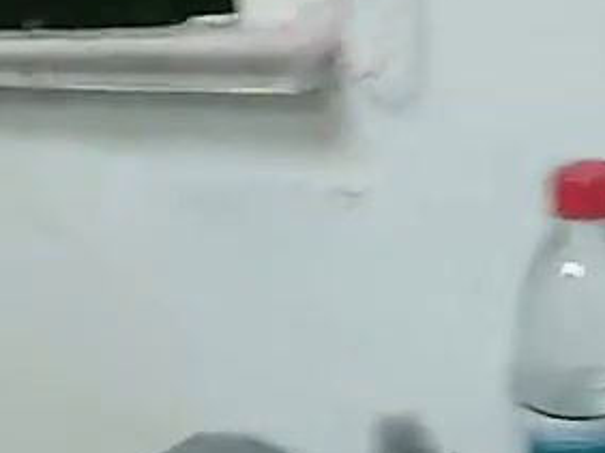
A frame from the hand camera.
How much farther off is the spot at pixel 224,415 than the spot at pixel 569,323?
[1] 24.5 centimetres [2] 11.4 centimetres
[1] 24.5 centimetres
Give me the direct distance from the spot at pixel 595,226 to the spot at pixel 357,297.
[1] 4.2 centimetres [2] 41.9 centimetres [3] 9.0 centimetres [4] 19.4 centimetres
[4] 19.4 centimetres
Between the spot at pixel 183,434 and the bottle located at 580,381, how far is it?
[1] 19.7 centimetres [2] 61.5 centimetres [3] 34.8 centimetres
[3] 34.8 centimetres
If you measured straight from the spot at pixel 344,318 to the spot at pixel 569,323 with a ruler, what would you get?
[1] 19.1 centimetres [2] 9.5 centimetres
[1] 19.1 centimetres
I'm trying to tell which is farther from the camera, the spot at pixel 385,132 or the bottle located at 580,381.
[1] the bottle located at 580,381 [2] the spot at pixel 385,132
[2] the spot at pixel 385,132
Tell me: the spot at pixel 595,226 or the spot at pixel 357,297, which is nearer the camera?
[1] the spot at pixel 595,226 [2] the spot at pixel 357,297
[1] the spot at pixel 595,226
